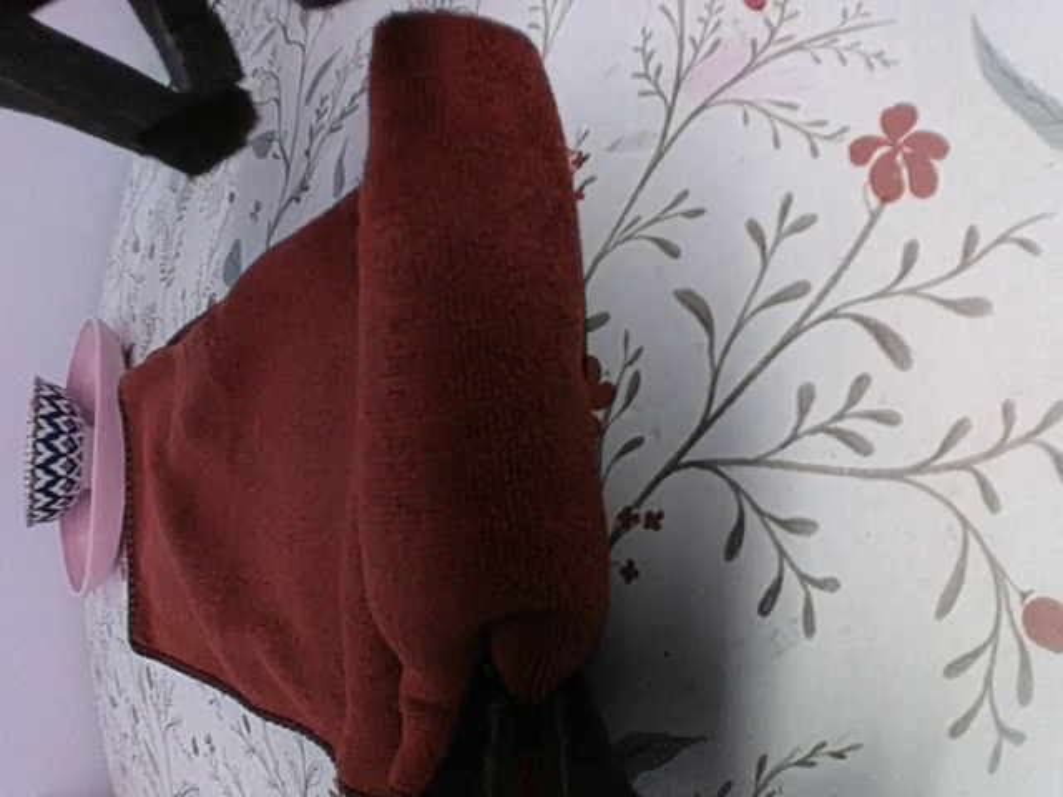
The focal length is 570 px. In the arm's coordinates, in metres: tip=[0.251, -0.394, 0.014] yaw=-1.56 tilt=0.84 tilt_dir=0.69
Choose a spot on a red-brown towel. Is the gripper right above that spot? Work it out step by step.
Red-brown towel: at (341, 606)
Going straight down, the gripper lands at: (560, 662)
Gap right in the image: about -0.051 m
Gap up in the image: about 0.007 m
Image right, in the arm's axes = (cos(yaw), sin(yaw)) = (cos(-1.56), sin(-1.56)) = (0.011, -1.000)
Image up, in the arm's axes = (-sin(yaw), cos(yaw)) = (1.000, 0.011)
Move = gap right * image right + gap up * image up = -0.051 * (0.011, -1.000) + 0.007 * (1.000, 0.011) = (0.006, 0.051) m
New position = tip + move = (0.251, -0.394) + (0.006, 0.051) = (0.257, -0.343) m
Distance to move = sqrt(0.006^2 + 0.051^2) = 0.051 m
Lined up (within 0.02 m)? 0.051 >= 0.02, so no
